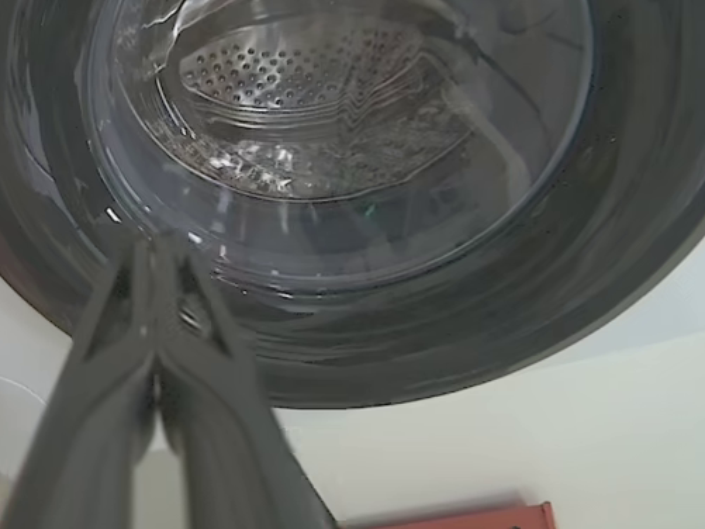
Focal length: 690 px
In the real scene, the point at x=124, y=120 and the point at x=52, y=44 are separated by 73 mm, point to point.
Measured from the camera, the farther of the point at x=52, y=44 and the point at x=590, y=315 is the point at x=590, y=315.
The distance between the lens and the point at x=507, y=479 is 1444 mm.
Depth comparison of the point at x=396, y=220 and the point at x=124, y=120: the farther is the point at x=396, y=220.
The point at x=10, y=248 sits 397 mm from the camera.
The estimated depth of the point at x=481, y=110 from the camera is 446 mm.
